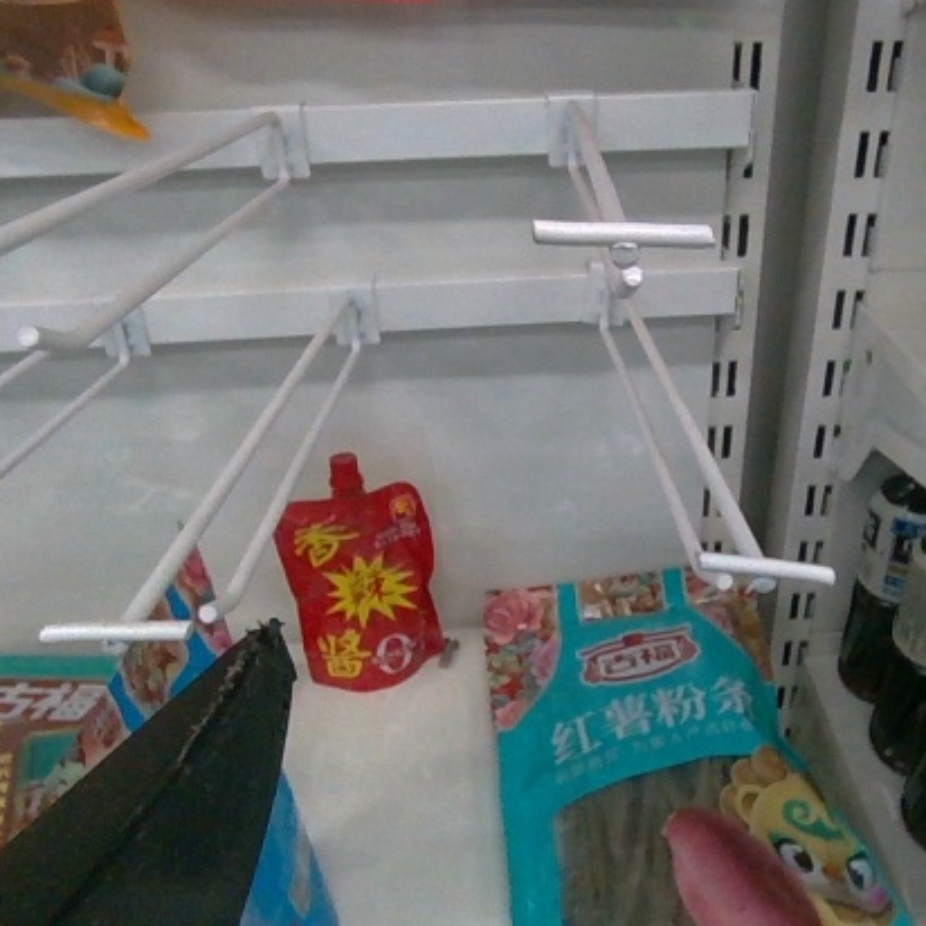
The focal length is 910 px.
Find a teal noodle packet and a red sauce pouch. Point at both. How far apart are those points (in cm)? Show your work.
Teal noodle packet: at (679, 776), depth ≈ 49.4 cm
Red sauce pouch: at (360, 598), depth ≈ 59.1 cm
Gap in the image plane ≈ 21.4 cm
Depth gap = 59.1 − 49.4 = 9.7 cm
Total distance = √(gap in the image plane² + depth gap²) = √(21.4² + 9.7²) = 23.5 cm
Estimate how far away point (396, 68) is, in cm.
47.7
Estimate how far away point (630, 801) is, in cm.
48.9
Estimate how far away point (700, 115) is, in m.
0.490
